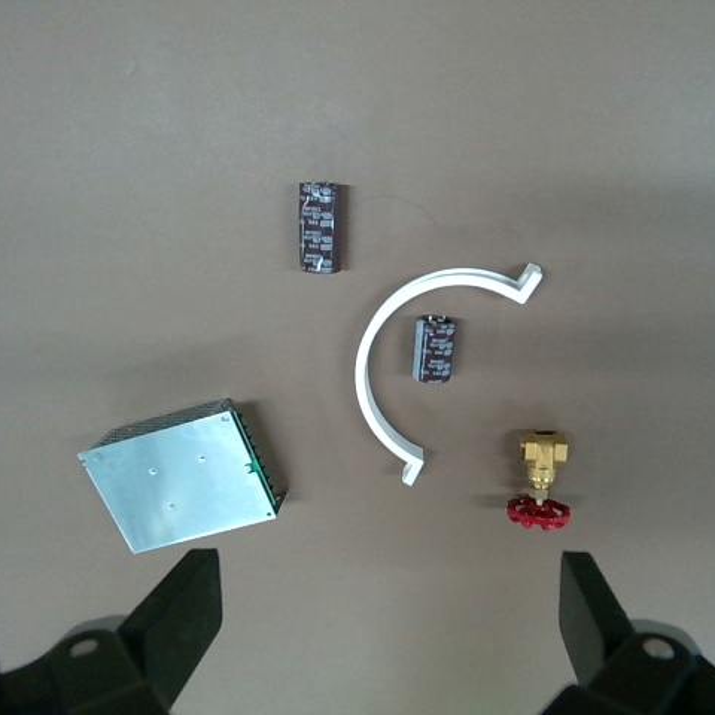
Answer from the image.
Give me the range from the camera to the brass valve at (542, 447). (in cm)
I'd say 46 cm.

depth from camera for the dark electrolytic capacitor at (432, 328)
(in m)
Close to 0.42 m.

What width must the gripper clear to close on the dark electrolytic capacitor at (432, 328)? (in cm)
About 3 cm across.

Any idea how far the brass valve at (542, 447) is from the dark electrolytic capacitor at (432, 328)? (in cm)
I'd say 13 cm.

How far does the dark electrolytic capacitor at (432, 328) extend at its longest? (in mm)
I'd put the dark electrolytic capacitor at (432, 328) at 50 mm.

